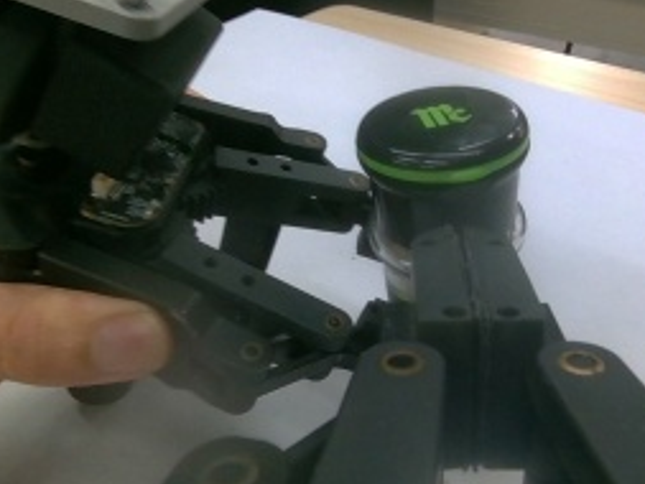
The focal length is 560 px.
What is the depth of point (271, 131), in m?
0.173
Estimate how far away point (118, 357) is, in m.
0.113
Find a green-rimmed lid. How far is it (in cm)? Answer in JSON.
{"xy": [442, 133], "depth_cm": 12.4}
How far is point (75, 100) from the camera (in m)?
0.107
